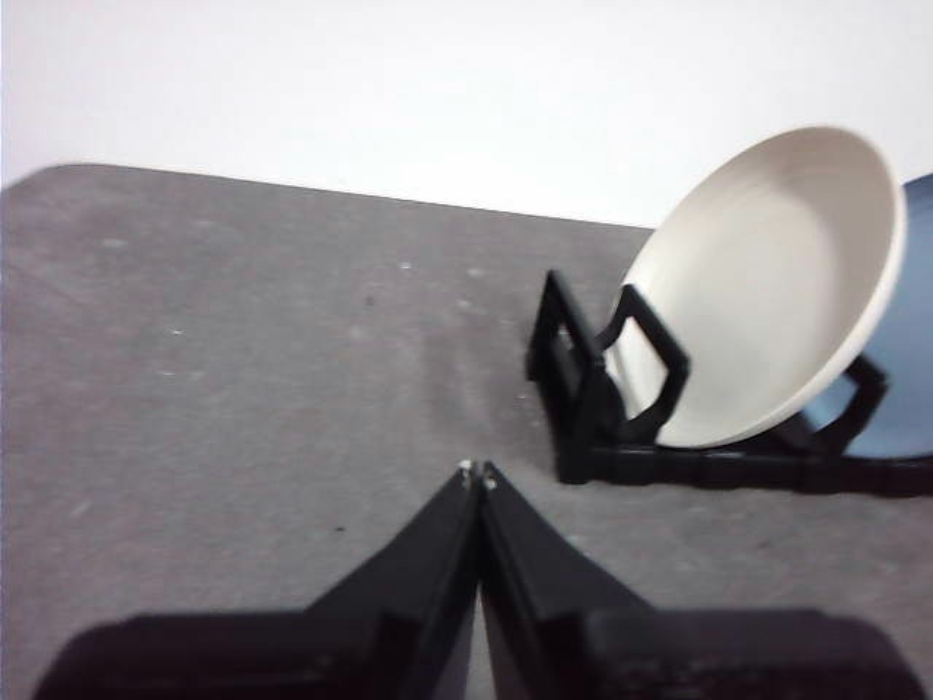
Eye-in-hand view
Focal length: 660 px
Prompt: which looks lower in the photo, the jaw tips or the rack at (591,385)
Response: the jaw tips

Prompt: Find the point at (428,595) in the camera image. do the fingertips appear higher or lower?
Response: higher

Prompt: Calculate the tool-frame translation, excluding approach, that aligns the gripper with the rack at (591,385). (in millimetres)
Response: right by 57 millimetres / down by 65 millimetres

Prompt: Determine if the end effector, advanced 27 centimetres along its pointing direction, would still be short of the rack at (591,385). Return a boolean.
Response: false

